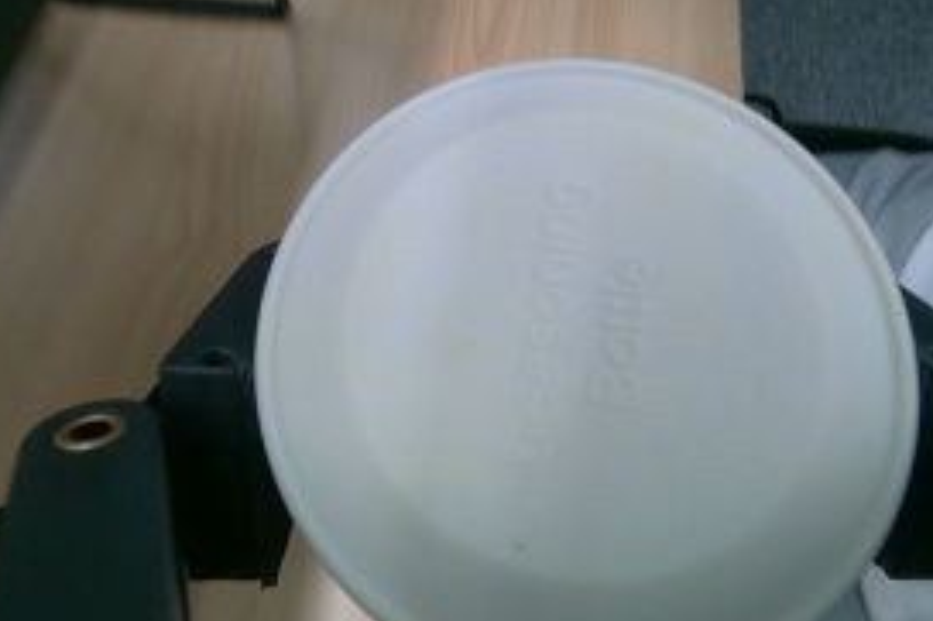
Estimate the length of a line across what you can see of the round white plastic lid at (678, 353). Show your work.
True size ≈ 6.4 cm
Edge pixels: (258, 353), (914, 353)
Size in the image = 914 − 258 = 656 px
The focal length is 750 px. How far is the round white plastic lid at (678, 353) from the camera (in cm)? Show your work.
Distance = focal length × true size / size in the image = 750 × 6.4 / 656 = 7.3 cm
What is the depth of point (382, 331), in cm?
7.6
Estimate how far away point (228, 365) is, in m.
0.07
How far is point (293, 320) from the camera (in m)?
0.07
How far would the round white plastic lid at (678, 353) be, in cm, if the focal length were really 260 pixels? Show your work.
Distance = focal length × true size / size in the image = 260 × 6.4 / 656 = 2.5 cm
